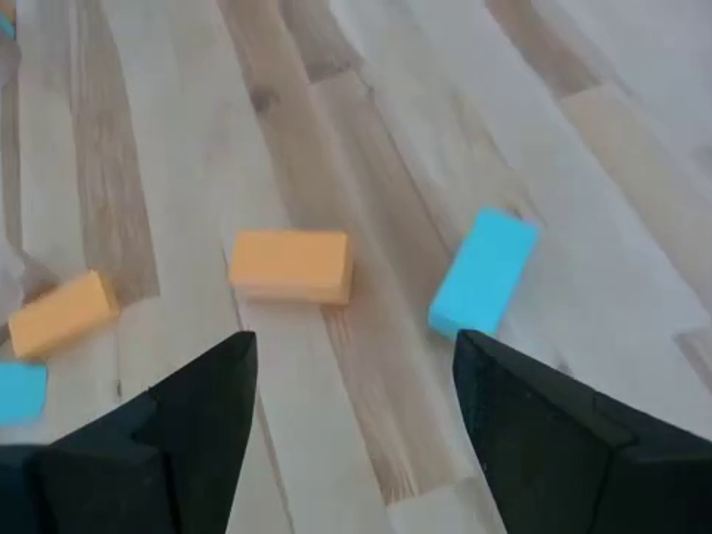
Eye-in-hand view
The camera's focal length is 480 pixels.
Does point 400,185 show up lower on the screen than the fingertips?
nope
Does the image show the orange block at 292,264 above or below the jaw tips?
above
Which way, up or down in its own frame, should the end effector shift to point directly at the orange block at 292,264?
down
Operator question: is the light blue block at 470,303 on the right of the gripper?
yep
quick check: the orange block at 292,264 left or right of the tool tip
left
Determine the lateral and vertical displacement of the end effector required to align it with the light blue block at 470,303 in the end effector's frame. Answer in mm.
right: 62 millimetres and down: 35 millimetres
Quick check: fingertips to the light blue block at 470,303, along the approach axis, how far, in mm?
about 105 millimetres
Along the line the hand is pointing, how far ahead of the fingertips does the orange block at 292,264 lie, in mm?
about 135 millimetres
